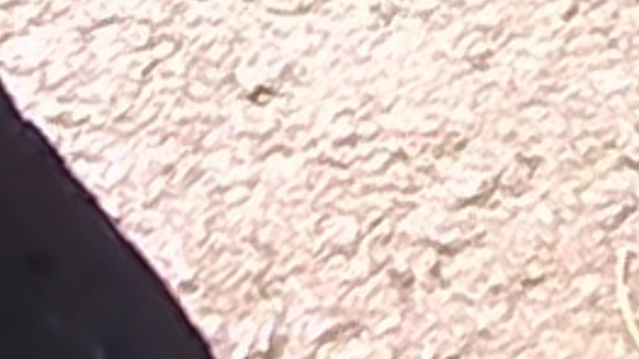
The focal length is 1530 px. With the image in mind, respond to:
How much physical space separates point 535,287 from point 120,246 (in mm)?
133

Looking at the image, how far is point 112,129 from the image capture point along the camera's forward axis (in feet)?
1.68

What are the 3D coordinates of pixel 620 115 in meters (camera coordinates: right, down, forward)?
(0.100, -0.022, 0.525)

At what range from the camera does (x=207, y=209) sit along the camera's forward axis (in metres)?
0.50

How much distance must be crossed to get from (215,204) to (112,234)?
35 mm

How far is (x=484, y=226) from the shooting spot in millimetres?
505

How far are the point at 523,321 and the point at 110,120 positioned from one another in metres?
0.15

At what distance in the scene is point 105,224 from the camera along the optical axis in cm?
49.6

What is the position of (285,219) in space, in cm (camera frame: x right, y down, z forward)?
(-1.1, 1.3, 50.2)

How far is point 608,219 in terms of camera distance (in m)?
0.51

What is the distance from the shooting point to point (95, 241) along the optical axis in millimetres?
494

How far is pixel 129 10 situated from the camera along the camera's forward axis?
0.53m

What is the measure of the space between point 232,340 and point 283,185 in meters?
0.06

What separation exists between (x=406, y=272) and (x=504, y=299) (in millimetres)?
31

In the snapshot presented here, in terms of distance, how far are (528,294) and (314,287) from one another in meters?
0.07

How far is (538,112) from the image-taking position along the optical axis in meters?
0.52

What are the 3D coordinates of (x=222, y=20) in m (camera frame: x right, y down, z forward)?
(-0.034, -0.055, 0.530)

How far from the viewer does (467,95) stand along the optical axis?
1.724ft
